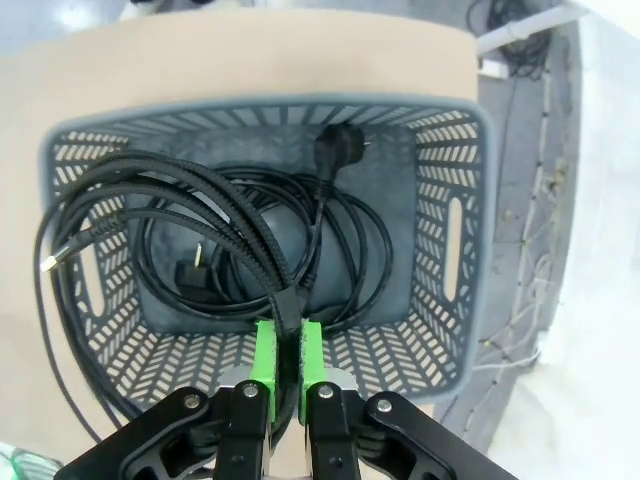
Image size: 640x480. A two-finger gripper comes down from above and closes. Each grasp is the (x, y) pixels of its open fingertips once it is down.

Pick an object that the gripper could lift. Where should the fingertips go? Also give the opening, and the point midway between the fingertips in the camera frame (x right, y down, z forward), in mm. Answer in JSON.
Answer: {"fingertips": [[27, 280], [54, 293]], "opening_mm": 42, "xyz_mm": [-318, 45, 327]}

